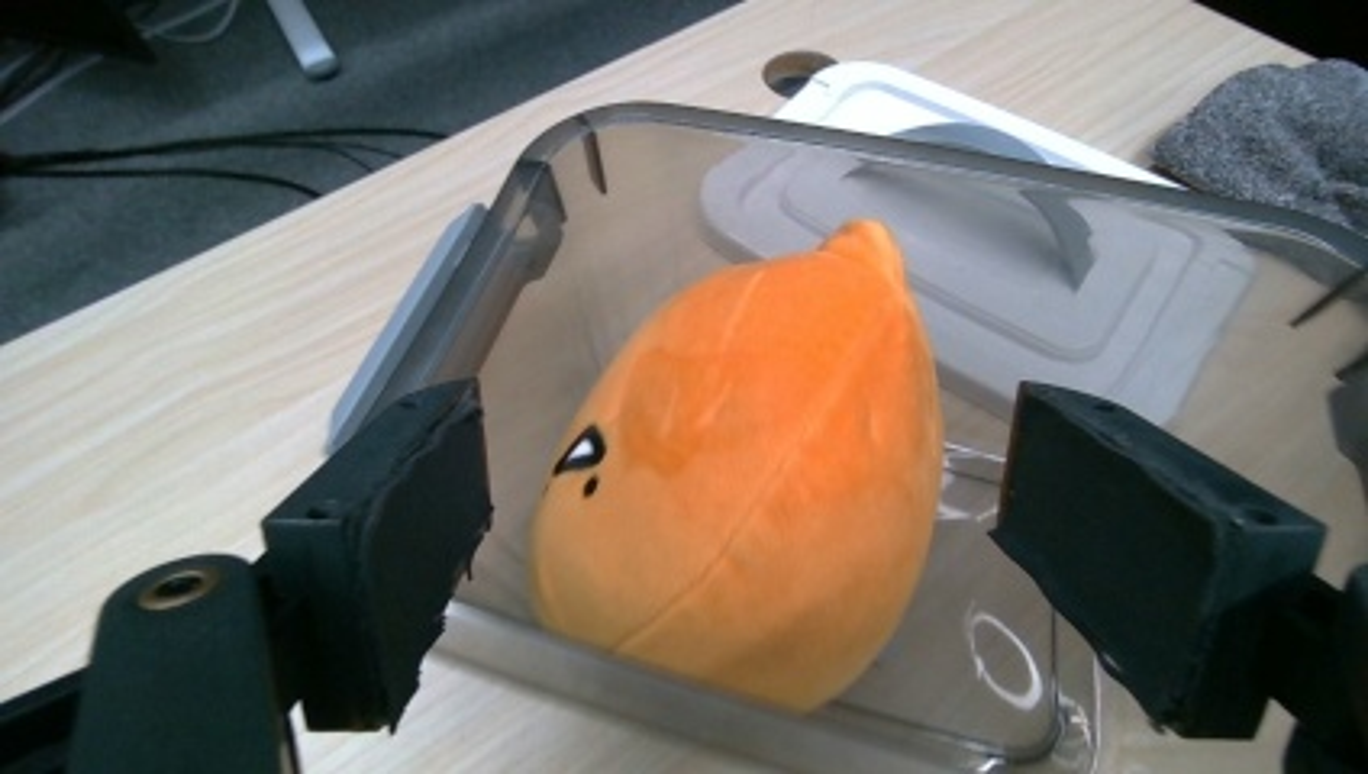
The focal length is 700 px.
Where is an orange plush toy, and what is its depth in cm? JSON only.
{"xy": [737, 507], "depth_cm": 15.8}
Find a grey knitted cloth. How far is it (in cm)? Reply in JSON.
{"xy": [1266, 146], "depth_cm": 33.8}
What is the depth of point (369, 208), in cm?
37.6
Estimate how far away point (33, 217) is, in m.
1.288
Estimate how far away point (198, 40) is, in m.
1.569
